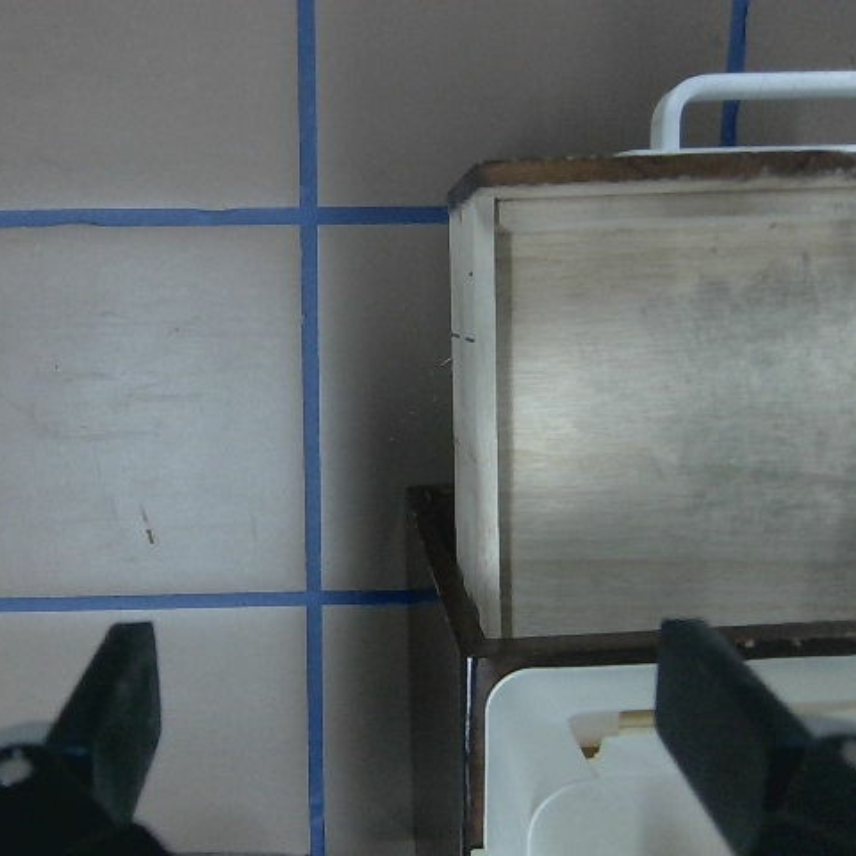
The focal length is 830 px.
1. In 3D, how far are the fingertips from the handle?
32.7cm away.
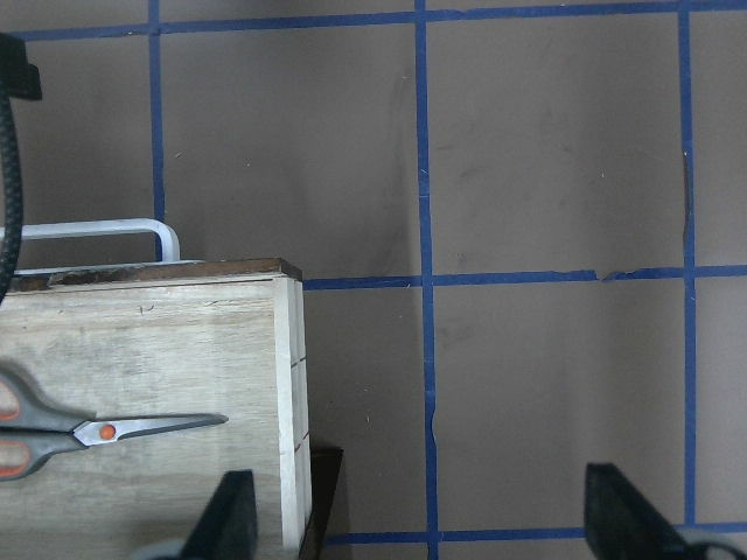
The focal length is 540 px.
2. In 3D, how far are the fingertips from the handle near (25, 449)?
33.4cm away.
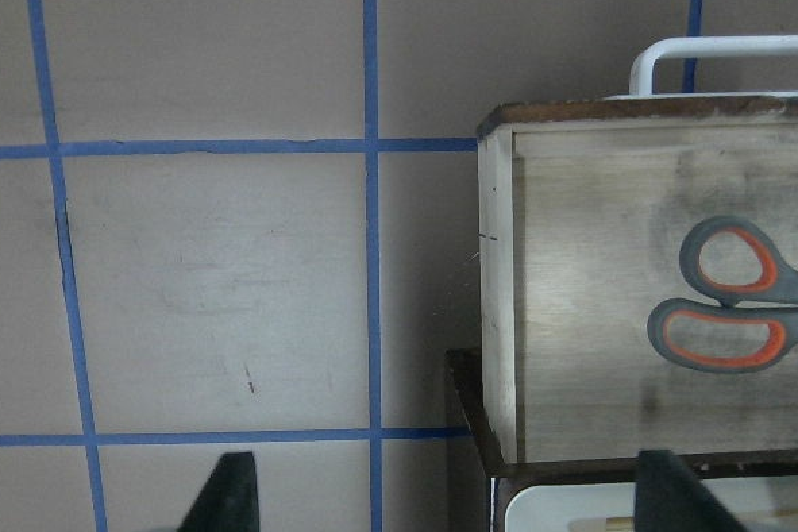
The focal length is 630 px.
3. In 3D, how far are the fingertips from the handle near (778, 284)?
30.7cm away.
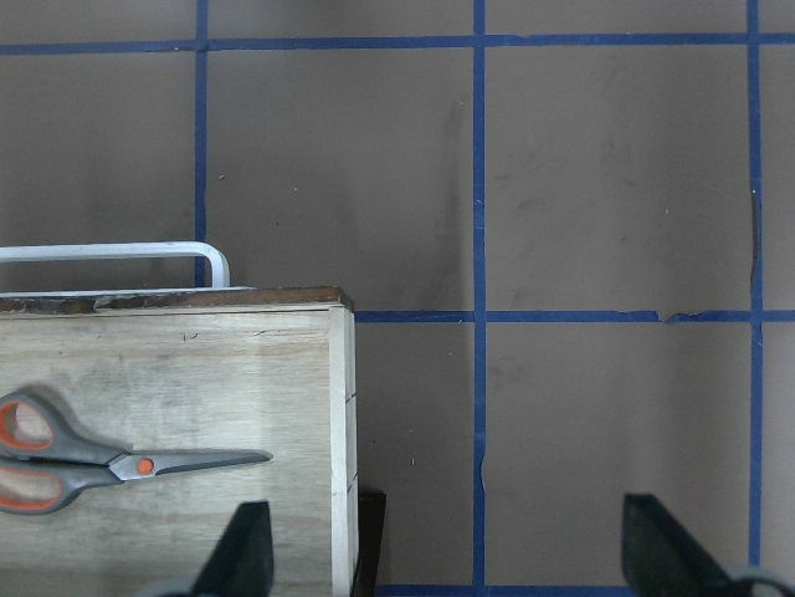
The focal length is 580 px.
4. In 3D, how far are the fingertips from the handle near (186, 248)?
25.5cm away.
